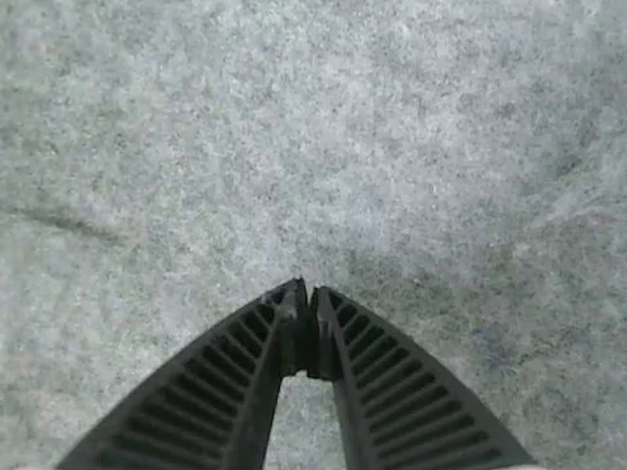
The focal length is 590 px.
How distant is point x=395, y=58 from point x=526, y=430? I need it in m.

Around 0.105 metres.

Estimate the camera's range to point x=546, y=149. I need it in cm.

Its depth is about 15.9 centimetres.

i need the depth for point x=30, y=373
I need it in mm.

About 151 millimetres.

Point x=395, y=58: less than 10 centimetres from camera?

no

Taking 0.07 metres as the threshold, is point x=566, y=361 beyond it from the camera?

yes

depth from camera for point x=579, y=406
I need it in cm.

Approximately 14.9 centimetres.

